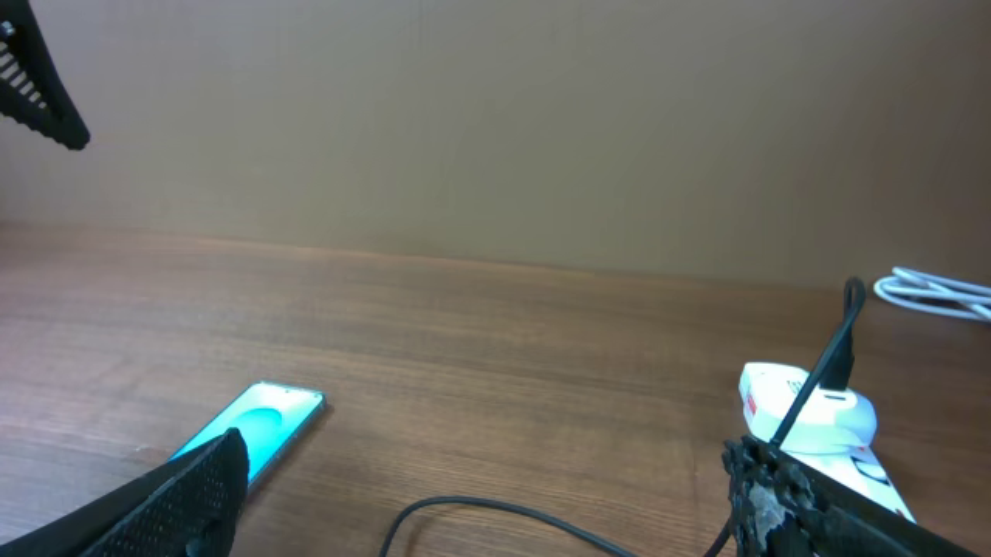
(1) What depth does the camera see the phone at? Answer in millimetres.
Solution: 374
(2) Depth of the white plug from the viewer? Answer in millimetres.
Solution: 302
(3) Relative to the hand, does the white plug fall on the left or right?
Solution: right
(4) Give the horizontal offset in the image from the fingertips to the phone. Answer in millimetres. Count right as positive.
Solution: -164
